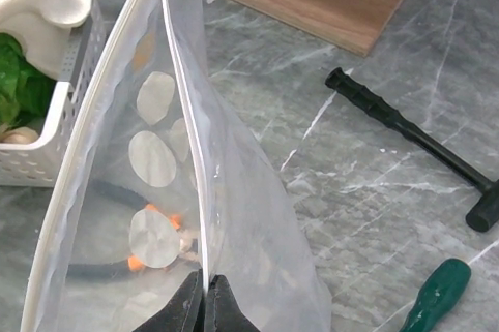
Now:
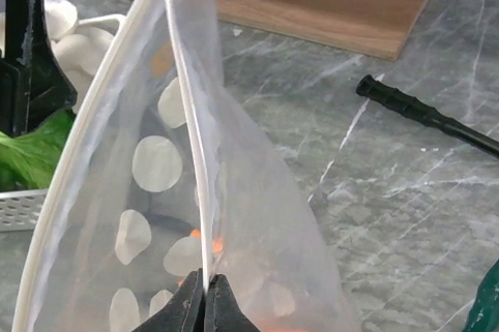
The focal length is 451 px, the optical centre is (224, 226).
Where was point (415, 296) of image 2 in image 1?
[361, 292]
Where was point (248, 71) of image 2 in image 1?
[218, 44]
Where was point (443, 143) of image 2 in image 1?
[402, 146]
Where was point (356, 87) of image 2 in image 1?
[326, 78]
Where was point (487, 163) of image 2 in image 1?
[439, 172]
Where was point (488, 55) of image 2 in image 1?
[451, 66]
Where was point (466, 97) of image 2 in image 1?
[427, 104]
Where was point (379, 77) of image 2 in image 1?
[348, 71]
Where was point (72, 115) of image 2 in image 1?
[25, 63]
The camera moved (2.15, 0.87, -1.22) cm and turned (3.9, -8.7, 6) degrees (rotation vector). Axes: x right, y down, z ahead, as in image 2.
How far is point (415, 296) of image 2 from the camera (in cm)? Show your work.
In image 1: (361, 292)
Lens distortion: small
Corrected for the turn = (361, 292) rotated by (-3.9, 8.7, -6) degrees = (451, 309)
Disparity in x = 451 - 415 = 36 px
Pixels from centre = 451 - 224 = 227 px
Depth = (focal length * move right - pixels from centre * move ahead) / disparity = (451 * 2.15 - 227 * (-1.22)) / 36 = (969.65 - (-276.94)) / 36 = 1246.59 / 36 = 34.6 cm
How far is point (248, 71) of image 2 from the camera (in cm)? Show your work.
In image 1: (218, 44)
Lens distortion: small
Corrected for the turn = (218, 44) rotated by (-3.9, 8.7, -6) degrees = (269, 76)
Disparity in x = 269 - 248 = 21 px
Pixels from centre = 269 - 224 = 45 px
Depth = (focal length * move right - pixels from centre * move ahead) / disparity = (451 * 2.15 - 45 * (-1.22)) / 21 = (969.65 - (-54.9)) / 21 = 1024.55 / 21 = 48.8 cm
